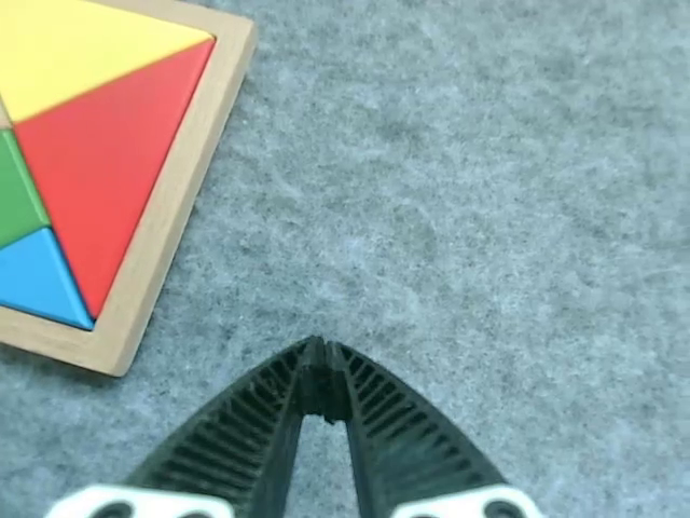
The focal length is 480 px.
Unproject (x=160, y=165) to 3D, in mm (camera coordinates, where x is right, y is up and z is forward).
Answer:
(-61, 29, 150)

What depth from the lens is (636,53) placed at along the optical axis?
172 millimetres

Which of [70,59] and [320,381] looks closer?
[320,381]

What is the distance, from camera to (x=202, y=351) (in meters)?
0.15

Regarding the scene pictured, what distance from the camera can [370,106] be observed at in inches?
6.52

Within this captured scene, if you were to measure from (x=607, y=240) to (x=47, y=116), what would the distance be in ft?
0.59

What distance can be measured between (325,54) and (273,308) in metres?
0.09

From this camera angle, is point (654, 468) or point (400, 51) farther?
point (400, 51)

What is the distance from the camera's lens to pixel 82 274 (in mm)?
141

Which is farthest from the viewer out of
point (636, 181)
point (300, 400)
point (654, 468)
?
point (636, 181)

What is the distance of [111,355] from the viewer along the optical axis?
0.14 metres

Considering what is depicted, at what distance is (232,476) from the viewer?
0.266ft

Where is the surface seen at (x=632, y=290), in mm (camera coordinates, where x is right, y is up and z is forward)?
(86, -10, 153)

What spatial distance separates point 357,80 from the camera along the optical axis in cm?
16.8

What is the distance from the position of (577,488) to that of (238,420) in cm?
10.3

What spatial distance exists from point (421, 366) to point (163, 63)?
0.413 feet

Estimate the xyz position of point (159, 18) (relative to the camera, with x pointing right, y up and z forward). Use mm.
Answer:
(-66, 80, 161)

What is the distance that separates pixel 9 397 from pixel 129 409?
3.5cm

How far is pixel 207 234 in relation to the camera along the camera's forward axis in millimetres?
155

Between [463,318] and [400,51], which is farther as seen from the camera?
[400,51]

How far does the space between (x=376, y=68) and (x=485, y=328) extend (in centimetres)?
9.5

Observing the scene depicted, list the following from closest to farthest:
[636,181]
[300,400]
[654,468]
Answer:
[300,400], [654,468], [636,181]

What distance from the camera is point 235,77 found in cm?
16.1
